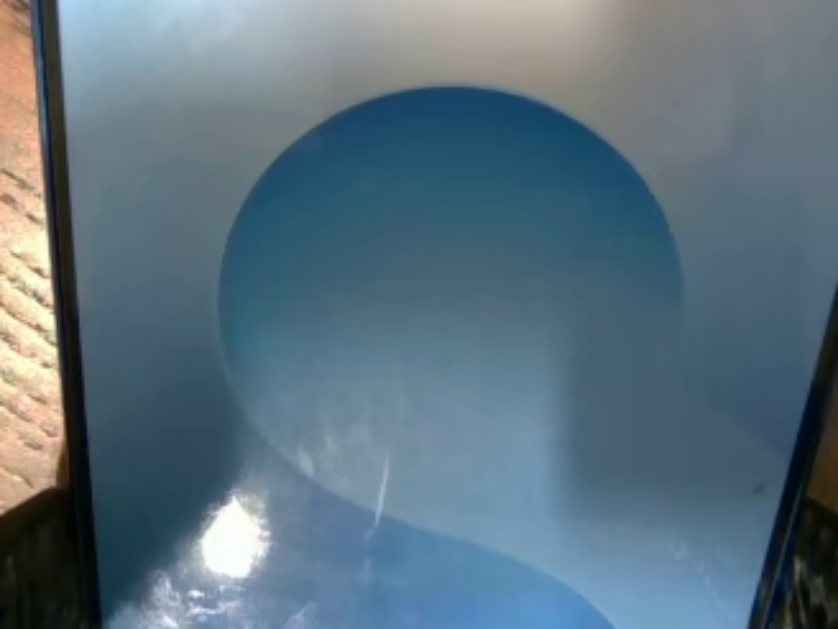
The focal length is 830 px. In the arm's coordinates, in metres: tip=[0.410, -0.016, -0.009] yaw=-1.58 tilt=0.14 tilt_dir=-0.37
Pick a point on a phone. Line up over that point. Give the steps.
Phone: pixel (479, 34)
Going straight down, the gripper lands at: (422, 538)
Error right in the picture ~ 0.004 m
Error up in the picture ~ 0.056 m
Picture right, in the arm's axes = (cos(yaw), sin(yaw)) = (cos(-1.58), sin(-1.58)) = (-0.009, -1.000)
Picture up, in the arm's axes = (-sin(yaw), cos(yaw)) = (1.000, -0.009)
Move = error right * picture right + error up * picture up = 0.004 * (-0.009, -1.000) + 0.056 * (1.000, -0.009) = (0.056, -0.005) m
New position = tip + move = (0.410, -0.016) + (0.056, -0.005) = (0.466, -0.021) m
Distance to move = sqrt(0.056**2 + (-0.005)**2) = 0.056 m
Lined up to begin with (within 0.02 m)? 0.056 >= 0.02, so no
